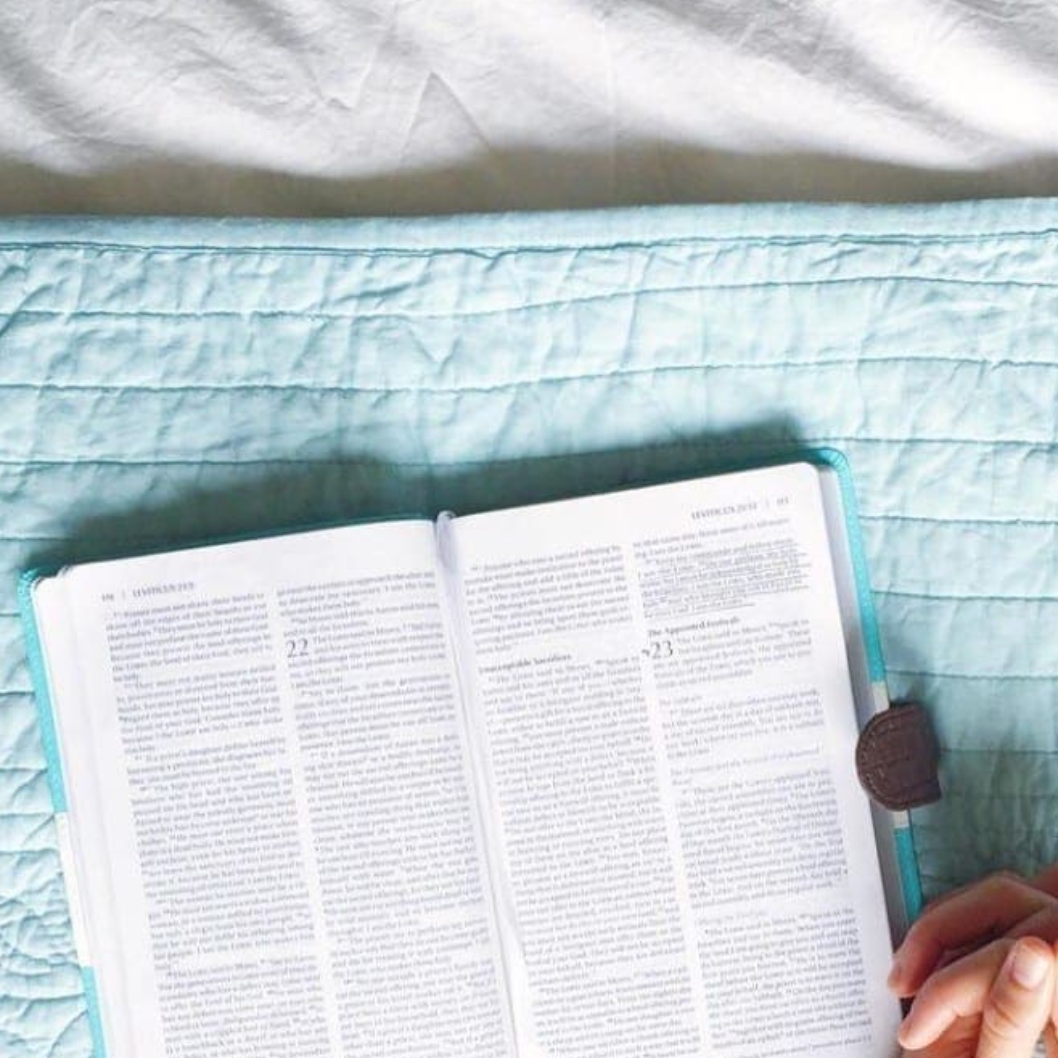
The photo places the brown leather clasp at a depth of eighty-three centimetres.
The open bible has a depth from the camera of eighty-five centimetres.
The bible page at (282, 859) is at a depth of eighty-four centimetres.
The distance from the brown leather clasp at (899, 758) to the open bible at (471, 825) is fifteen centimetres.
Along the camera's viewing axis, the surface at (31, 193) is eighty-five centimetres out.
From the lens, the surface at (717, 504) is about eighty-four centimetres away.
From where the picture was taken, the surface at (470, 299) is about eighty-five centimetres away.
Along the camera's viewing axis, the surface at (844, 560) is eighty-five centimetres out.
